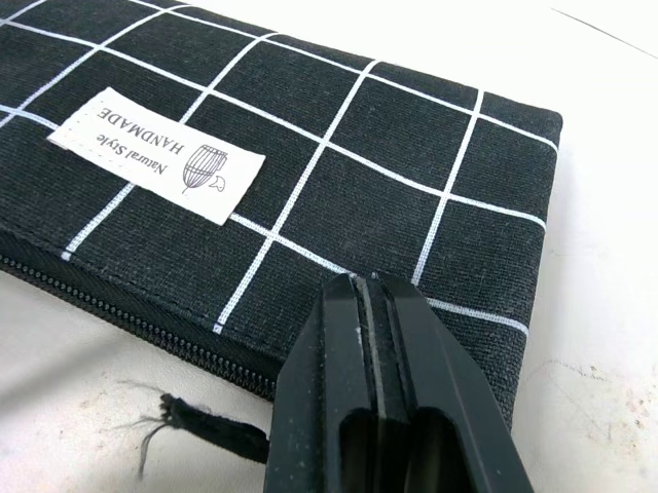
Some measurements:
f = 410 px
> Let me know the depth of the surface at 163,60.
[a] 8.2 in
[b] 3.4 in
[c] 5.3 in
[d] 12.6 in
[c]
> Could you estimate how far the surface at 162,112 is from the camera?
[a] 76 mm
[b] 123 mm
[b]
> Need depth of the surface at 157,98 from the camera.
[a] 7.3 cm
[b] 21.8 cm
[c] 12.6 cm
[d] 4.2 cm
[c]
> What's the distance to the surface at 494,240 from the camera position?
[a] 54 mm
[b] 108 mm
[b]
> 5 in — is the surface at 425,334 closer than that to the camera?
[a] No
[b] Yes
[b]
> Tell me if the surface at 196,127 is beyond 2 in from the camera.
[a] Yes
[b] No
[a]
